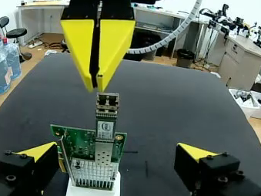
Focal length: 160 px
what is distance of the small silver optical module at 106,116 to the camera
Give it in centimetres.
approximately 12.6 cm
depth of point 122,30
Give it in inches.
approximately 3.9 in
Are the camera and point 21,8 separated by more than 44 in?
yes
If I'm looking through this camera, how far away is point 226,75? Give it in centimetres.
approximately 174.1 cm
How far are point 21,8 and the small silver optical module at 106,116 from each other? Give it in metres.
approximately 2.762 m
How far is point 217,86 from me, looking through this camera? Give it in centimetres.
approximately 54.5 cm
